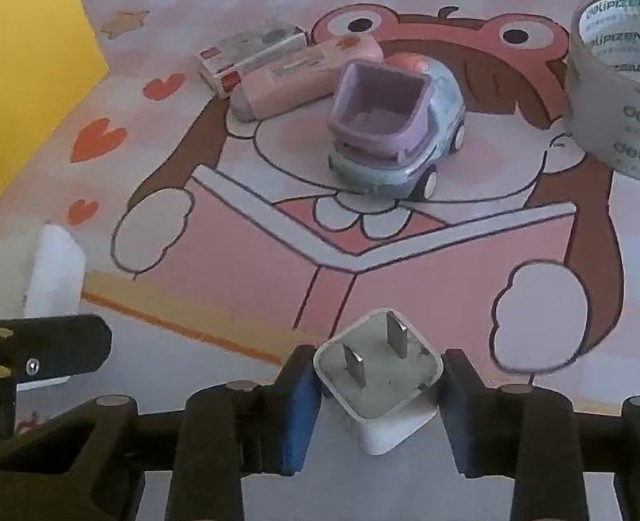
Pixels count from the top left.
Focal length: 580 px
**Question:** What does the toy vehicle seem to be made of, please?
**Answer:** Plastic

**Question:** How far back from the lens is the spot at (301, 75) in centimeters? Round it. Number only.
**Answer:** 26

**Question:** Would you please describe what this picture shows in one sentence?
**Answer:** A black gripper holds a white plug with two metal prongs above a pink cartoon-printed surface, where a toy truck, a pink rounded object, a small box and a roll of tape are lying.

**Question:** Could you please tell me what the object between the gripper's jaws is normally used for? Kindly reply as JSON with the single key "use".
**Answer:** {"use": "plugging into a wall outlet to supply power to or charge a device"}

